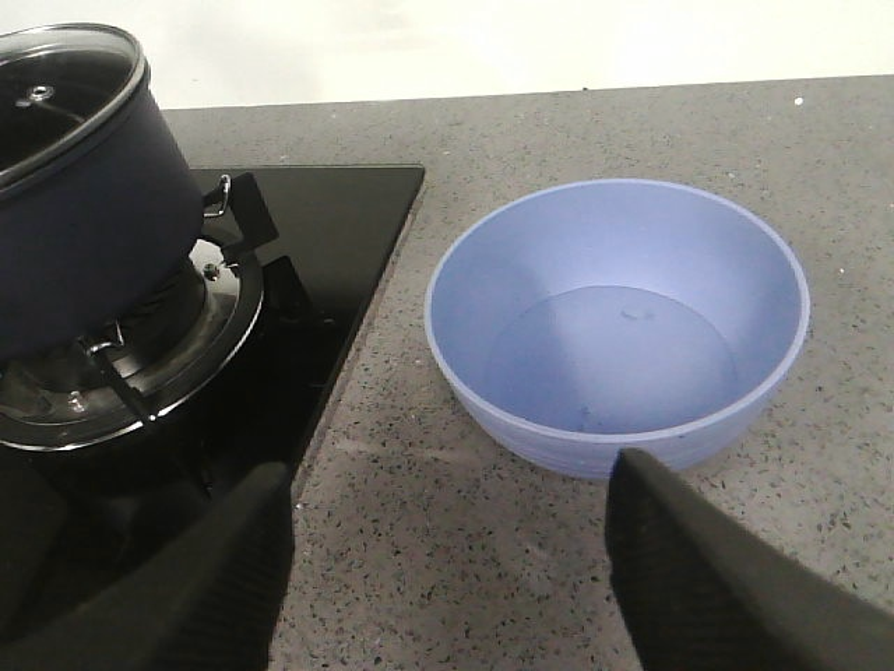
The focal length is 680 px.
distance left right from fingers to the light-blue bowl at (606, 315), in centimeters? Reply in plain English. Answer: Lining my fingers up with the light-blue bowl at (606, 315) takes a sideways move of 8.0 cm right.
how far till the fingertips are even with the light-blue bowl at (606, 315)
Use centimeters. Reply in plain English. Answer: To be level with the light-blue bowl at (606, 315), the gripper must still advance 22.2 cm.
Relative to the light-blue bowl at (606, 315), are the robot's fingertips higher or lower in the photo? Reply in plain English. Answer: The robot's fingertips are lower in the photo.
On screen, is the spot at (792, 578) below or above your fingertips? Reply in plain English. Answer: In the shot, the spot at (792, 578) is below the fingertips.
